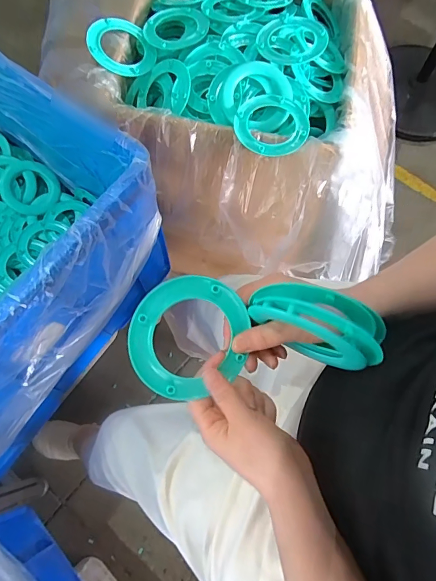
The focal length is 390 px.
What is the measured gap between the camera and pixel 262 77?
0.579m

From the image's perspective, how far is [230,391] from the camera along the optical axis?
1.098 feet

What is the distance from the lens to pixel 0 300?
41.9 centimetres

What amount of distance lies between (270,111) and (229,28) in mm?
165

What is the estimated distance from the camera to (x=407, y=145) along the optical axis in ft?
4.302

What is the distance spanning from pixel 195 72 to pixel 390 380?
527 millimetres

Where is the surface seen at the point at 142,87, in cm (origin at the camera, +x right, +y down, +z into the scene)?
(-12.4, -33.5, 64.1)

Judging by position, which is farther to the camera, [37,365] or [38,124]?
[38,124]

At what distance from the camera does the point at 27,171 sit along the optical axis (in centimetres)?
76.2

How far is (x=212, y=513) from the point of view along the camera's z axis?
0.420m

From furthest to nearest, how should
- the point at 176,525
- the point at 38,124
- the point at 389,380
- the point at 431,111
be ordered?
the point at 431,111, the point at 38,124, the point at 176,525, the point at 389,380

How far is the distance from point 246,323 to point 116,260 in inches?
11.17

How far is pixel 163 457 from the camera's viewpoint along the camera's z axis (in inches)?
19.07

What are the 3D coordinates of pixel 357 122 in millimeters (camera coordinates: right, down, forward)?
(206, -247, 575)

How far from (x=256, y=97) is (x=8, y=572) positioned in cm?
72.6

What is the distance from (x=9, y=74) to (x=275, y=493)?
603mm

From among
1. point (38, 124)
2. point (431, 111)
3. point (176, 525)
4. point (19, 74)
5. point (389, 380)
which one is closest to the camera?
point (389, 380)

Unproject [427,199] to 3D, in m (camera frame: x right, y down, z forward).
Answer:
(0.666, -0.289, 1.243)

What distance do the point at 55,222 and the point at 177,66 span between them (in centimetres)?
36.6

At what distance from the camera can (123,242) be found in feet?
1.842

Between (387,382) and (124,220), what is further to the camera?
(124,220)

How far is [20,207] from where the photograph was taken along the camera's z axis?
2.454 ft

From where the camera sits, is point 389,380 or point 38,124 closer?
point 389,380
